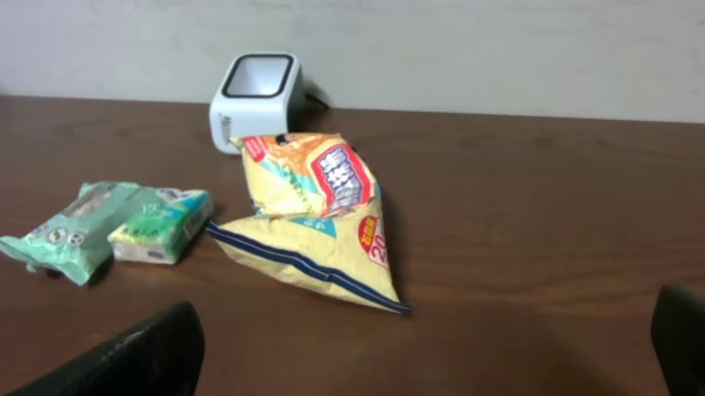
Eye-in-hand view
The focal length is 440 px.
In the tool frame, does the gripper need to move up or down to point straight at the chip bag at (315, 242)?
down
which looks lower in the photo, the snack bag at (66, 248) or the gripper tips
the gripper tips
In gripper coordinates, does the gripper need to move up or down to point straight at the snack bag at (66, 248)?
down
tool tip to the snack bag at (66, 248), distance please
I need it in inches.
13.7 inches
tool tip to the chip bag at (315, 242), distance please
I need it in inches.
7.6 inches
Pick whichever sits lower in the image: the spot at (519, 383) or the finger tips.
the spot at (519, 383)
